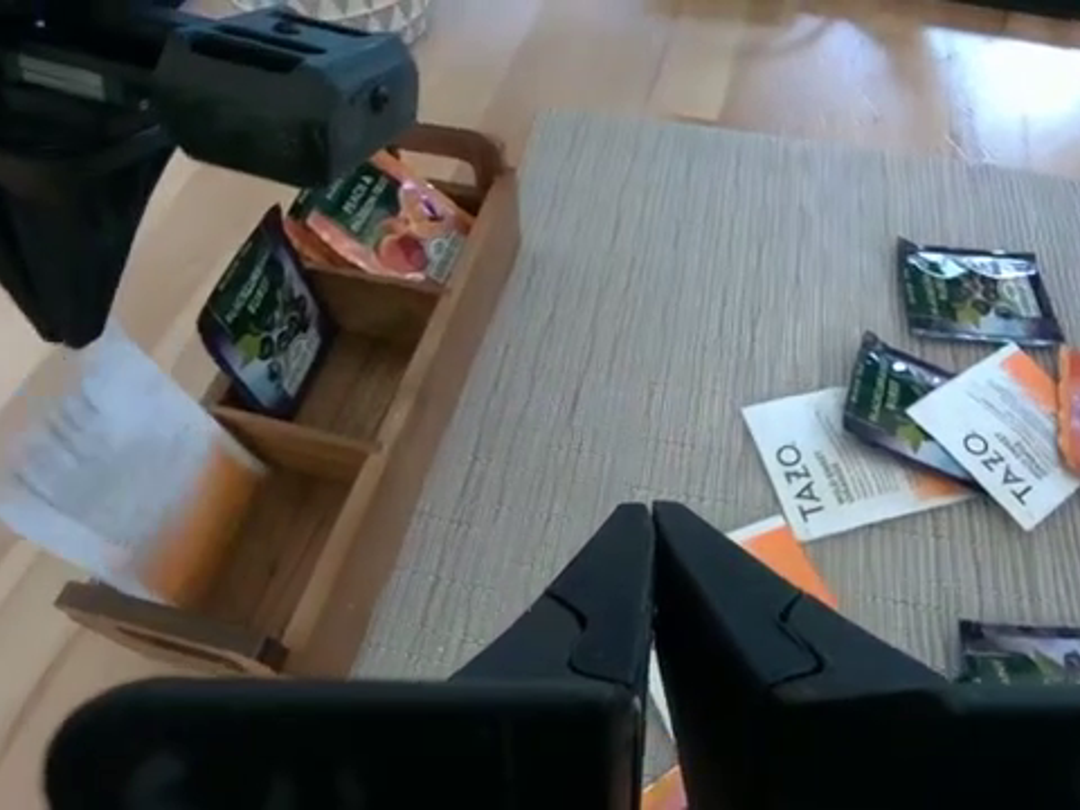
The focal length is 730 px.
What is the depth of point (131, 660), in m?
0.260
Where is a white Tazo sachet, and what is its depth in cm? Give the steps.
Pixel: (124, 480)
Endpoints: (52, 552), (194, 401)
Size in pixels = √((194 − 52)² + (552 − 401)²) = 207 px
Actual size ≈ 6.4 cm
Depth = focal length × actual size / size in pixels = 730 × 6.4 / 207 = 22.6 cm
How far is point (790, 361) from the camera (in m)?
0.347
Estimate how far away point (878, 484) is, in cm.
30.8
